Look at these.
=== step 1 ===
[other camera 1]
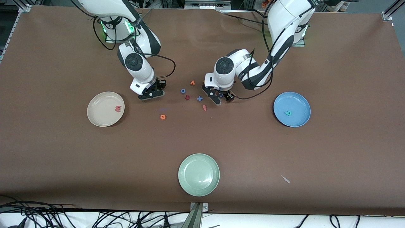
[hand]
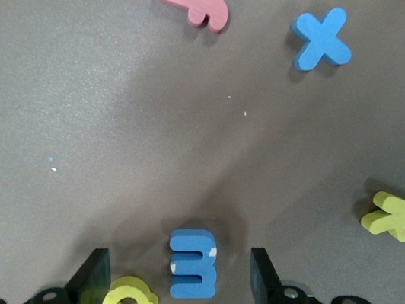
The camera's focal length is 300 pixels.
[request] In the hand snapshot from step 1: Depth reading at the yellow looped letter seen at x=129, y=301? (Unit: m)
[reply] about 0.162 m
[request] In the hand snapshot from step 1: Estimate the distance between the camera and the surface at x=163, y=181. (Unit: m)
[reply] about 0.149 m
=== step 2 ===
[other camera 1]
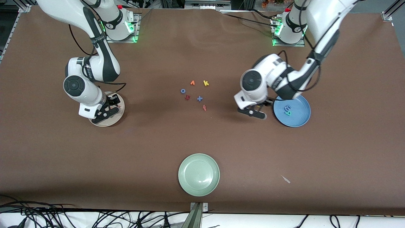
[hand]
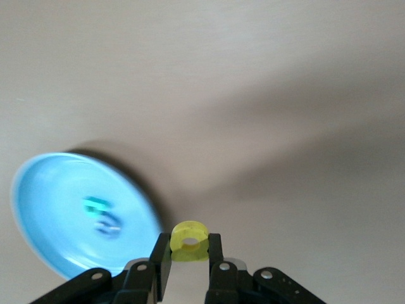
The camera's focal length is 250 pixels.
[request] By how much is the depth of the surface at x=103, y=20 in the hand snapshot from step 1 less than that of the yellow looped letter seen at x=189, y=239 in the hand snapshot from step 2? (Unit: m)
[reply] 0.030 m
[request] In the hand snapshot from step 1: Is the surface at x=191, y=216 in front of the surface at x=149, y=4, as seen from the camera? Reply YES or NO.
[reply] NO
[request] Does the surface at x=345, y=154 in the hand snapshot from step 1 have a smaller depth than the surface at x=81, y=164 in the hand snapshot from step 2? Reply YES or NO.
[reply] YES
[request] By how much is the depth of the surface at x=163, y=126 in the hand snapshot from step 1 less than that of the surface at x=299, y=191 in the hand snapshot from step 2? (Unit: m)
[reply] 0.090 m
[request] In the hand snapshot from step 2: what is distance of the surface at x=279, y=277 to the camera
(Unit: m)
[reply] about 0.106 m
